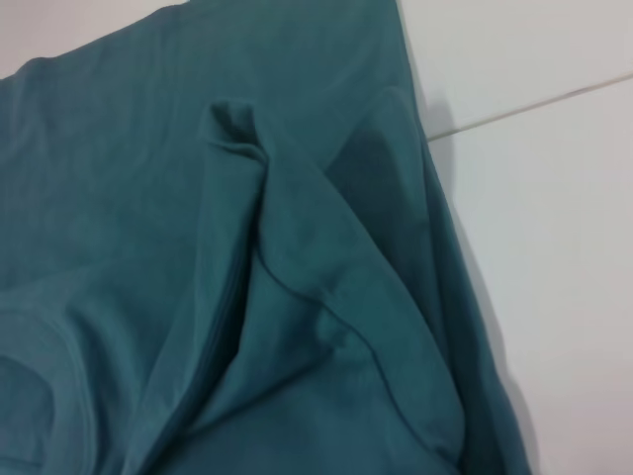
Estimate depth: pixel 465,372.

Approximately 22.7 centimeters.

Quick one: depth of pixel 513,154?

Pixel 513,154 sits about 27.8 centimeters away.

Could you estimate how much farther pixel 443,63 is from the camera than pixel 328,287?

Pixel 443,63 is farther by 10.9 centimeters.

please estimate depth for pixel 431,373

Depth: 21.9 centimeters.

